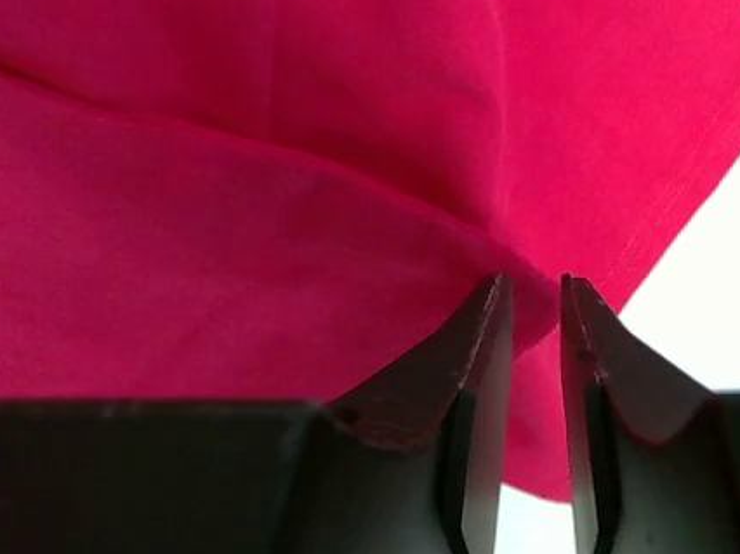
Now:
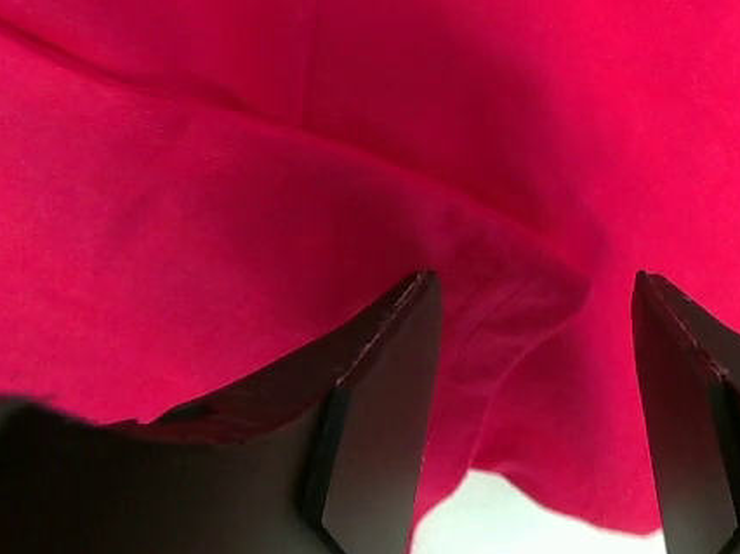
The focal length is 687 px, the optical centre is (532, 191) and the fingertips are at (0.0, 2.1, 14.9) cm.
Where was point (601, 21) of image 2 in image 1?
[503, 33]
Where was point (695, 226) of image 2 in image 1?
[580, 215]
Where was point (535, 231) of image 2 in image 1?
[460, 222]
